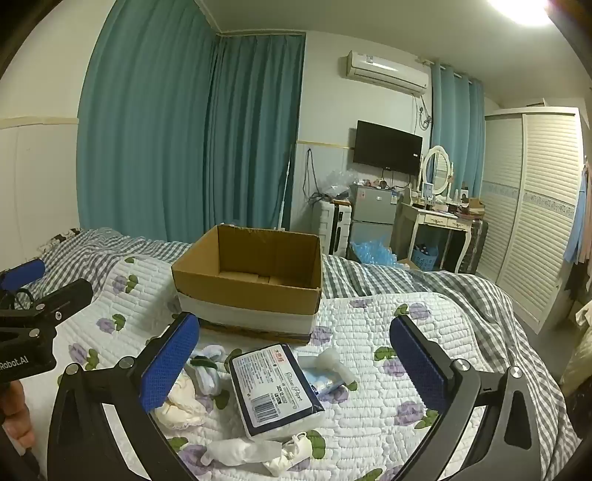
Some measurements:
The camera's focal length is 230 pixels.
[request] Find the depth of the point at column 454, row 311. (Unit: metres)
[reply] ~0.35m
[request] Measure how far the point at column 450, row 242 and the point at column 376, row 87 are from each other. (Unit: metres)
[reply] ~1.83m
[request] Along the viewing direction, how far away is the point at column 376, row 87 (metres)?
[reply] ~1.78m
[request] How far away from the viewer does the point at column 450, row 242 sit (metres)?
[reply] ~2.13m
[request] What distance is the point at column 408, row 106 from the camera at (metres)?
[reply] ~1.82m
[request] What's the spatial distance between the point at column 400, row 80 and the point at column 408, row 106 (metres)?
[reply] ~0.31m
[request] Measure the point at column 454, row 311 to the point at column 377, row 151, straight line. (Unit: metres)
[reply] ~1.97m
